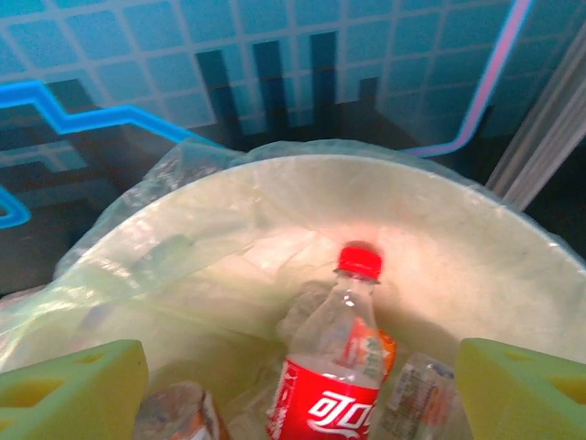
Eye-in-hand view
Q1. Tell me the distance between the camera and the yellowish bag at pixel (166,276).
A1. 0.207 m

Q2. Tell me the distance between the camera and pixel (267,376).
A2. 0.305 m

Q3. Tell me the distance between the camera and pixel (563,150).
A3. 0.354 m

Q4. Tell me the distance between the camera and pixel (406,205).
A4. 0.197 m

Q5. Tell me the distance between the camera and pixel (355,112).
A5. 0.327 m

Q6. Tell me the distance between the camera and pixel (24,391).
A6. 0.070 m

